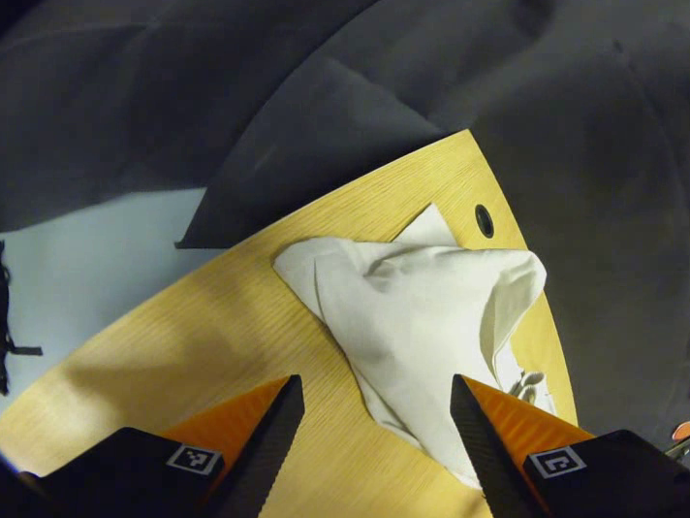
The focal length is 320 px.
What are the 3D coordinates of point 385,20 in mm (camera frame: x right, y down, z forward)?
(38, -329, 270)

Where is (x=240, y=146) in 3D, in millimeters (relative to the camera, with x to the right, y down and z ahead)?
(-171, -201, 450)

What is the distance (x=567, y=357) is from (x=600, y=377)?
125mm

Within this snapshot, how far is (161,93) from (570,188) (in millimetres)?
627

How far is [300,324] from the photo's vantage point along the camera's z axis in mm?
182

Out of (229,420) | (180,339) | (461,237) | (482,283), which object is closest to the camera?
(229,420)

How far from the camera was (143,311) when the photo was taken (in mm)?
124

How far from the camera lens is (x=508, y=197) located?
1.597 feet

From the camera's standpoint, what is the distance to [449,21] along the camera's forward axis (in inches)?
10.36

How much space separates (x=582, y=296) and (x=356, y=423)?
53.2cm

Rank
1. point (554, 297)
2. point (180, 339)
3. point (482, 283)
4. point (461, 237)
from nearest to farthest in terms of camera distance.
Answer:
1. point (180, 339)
2. point (482, 283)
3. point (461, 237)
4. point (554, 297)

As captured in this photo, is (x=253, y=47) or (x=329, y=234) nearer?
(x=329, y=234)

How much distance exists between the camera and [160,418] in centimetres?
11.2

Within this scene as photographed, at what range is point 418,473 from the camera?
0.693ft

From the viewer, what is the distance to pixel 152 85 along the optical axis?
0.911 ft

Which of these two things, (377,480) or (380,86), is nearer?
(377,480)

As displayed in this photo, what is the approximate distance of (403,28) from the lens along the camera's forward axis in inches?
11.07

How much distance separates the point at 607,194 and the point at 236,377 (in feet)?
1.771

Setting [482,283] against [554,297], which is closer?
[482,283]

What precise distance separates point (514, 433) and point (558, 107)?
1.586ft

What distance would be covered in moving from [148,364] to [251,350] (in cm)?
5.8

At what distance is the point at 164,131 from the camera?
380mm

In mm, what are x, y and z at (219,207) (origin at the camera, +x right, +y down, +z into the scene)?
(-258, -117, 590)
